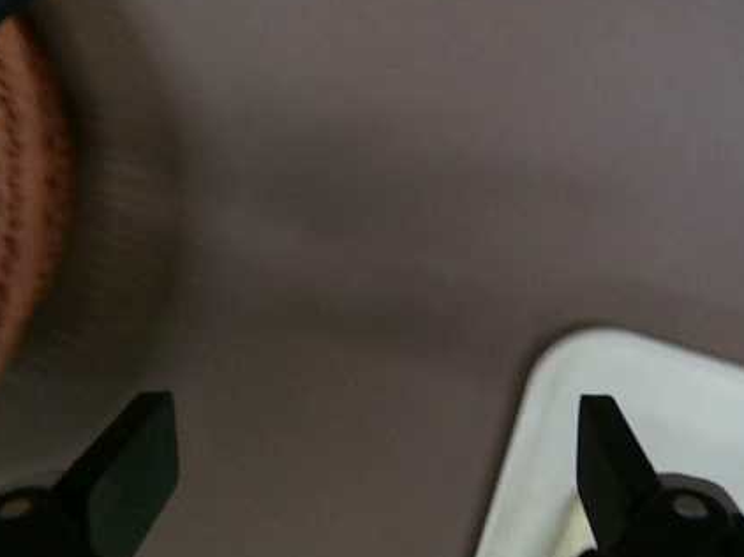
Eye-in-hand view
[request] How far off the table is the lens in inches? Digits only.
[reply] 11.5
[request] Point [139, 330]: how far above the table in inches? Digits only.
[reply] 0.0
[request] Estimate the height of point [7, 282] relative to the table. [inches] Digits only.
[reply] 2.3
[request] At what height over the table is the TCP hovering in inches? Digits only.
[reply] 5.5
